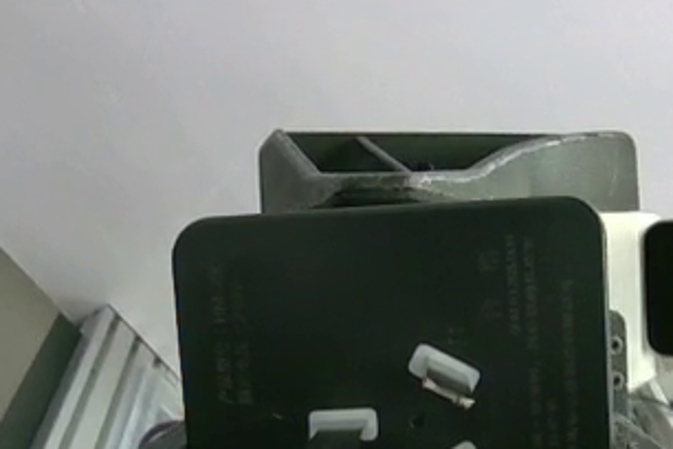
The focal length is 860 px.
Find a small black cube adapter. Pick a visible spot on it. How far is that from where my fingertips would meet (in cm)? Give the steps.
Where the fingertips would meet: at (403, 431), depth ≈ 14.9 cm
Small black cube adapter: at (350, 313), depth ≈ 11.8 cm
Forward = object depth - fingertip depth = 11.8 - 14.9 = -3.1 cm
Right of the fingertips ≈ -0.7 cm
Down from the fingertips ≈ -2.0 cm
Total distance = √(forward² + right² + down²) = √((-3.1)² + (-0.7)² + (-2.0)²) = 3.8 cm
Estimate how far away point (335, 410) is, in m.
0.119
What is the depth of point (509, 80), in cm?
74.4
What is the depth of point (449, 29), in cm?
71.8
